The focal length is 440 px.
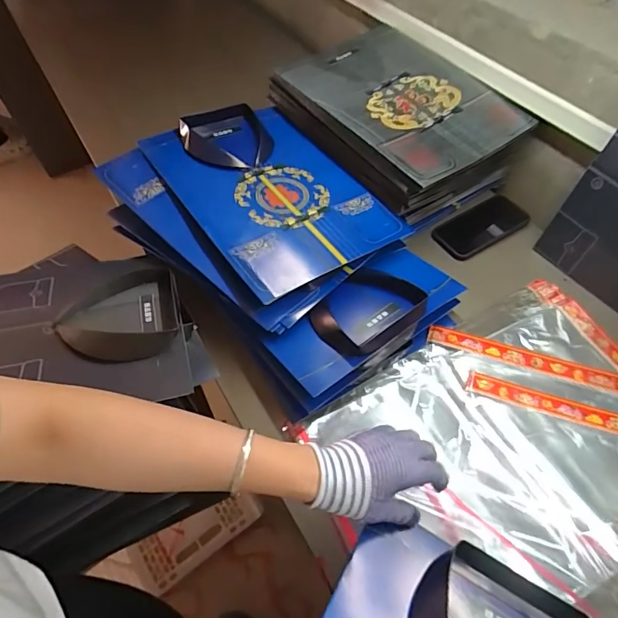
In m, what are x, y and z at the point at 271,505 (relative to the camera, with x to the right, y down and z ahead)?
(-0.106, 0.557, 1.258)

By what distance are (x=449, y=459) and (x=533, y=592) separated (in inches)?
6.33

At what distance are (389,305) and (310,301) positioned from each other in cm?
11.2

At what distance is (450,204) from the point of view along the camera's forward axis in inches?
31.51

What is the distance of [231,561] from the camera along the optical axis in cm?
119.7

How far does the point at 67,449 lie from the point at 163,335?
0.752 ft

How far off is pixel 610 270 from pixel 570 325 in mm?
108

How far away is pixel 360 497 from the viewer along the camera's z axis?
0.394 meters

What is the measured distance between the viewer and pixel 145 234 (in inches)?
27.96

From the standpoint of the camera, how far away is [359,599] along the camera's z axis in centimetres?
39.3

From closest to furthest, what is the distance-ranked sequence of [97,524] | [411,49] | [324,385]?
[324,385] → [97,524] → [411,49]

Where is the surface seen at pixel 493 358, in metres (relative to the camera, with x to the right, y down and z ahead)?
(0.267, 0.071, 0.642)

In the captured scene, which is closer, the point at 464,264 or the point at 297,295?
the point at 297,295

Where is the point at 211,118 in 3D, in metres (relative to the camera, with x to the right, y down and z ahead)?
(-0.180, -0.349, 0.815)

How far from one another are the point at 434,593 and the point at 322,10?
4.301ft

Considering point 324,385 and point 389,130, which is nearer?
point 324,385

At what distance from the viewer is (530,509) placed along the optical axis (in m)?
0.513

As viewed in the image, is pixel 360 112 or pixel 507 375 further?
pixel 360 112

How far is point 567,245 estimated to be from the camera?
70.7cm

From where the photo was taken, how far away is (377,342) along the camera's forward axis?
0.579 meters

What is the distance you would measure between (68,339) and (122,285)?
0.115 metres

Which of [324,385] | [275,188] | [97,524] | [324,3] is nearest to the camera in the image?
[324,385]

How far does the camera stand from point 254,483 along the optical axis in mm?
381
